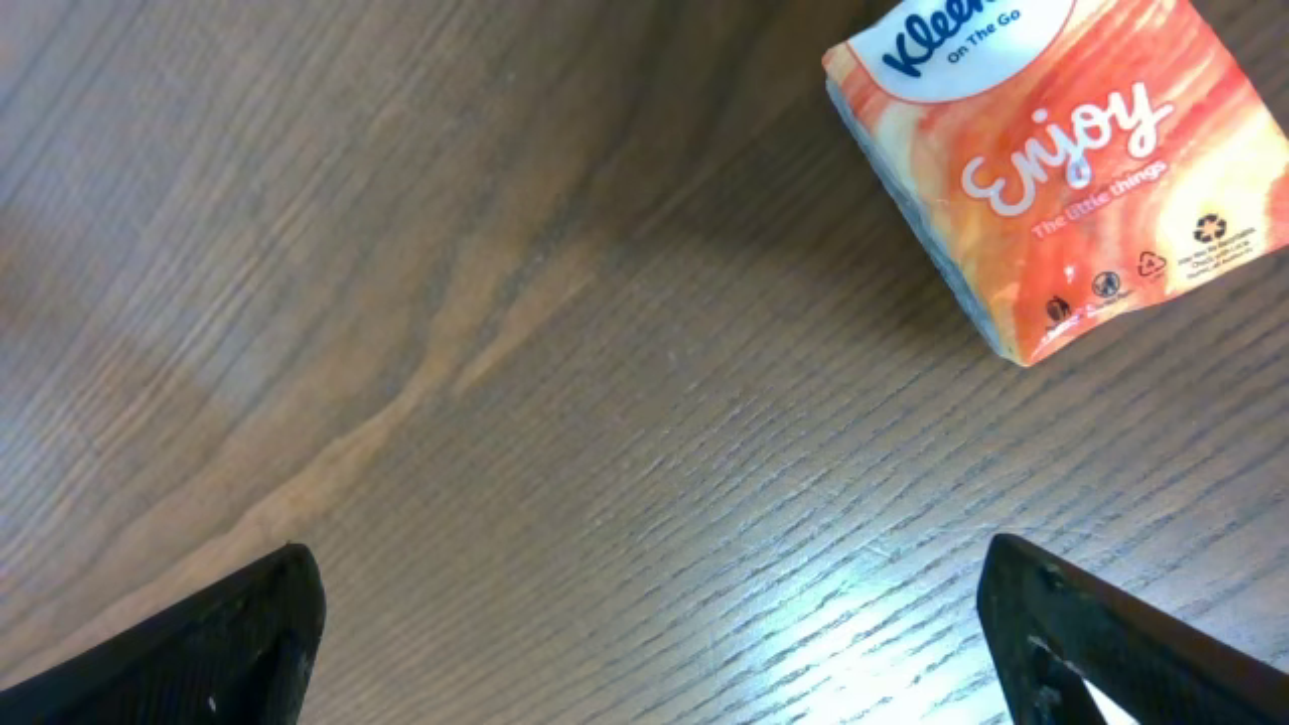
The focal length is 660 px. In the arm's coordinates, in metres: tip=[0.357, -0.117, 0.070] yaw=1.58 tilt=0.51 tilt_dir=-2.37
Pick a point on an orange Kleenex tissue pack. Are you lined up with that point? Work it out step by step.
Orange Kleenex tissue pack: at (1068, 131)
Spot straight below the gripper: (752, 474)
Offset right in the picture ≈ 0.061 m
Offset up in the picture ≈ 0.072 m
Picture right, in the arm's axes = (cos(yaw), sin(yaw)) = (cos(1.58), sin(1.58)) = (-0.009, 1.000)
Picture up, in the arm's axes = (-sin(yaw), cos(yaw)) = (-1.000, -0.009)
Move = offset right × picture right + offset up × picture up = 0.061 × (-0.009, 1.000) + 0.072 × (-1.000, -0.009) = (-0.073, 0.060) m
New position = tip + move = (0.357, -0.117) + (-0.073, 0.060) = (0.284, -0.057) m
Length of the move = √((-0.073)² + 0.060²) = 0.094 m
Lined up (within 0.02 m)? 0.094 ≥ 0.02, so no
